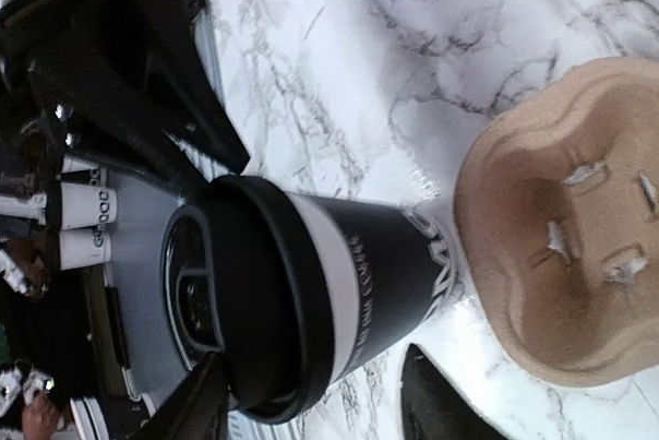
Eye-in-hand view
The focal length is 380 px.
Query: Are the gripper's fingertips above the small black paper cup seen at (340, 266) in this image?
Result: no
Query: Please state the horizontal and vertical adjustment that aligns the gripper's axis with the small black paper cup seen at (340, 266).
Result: right 1 cm, up 2 cm
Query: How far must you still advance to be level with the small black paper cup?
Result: 2 cm
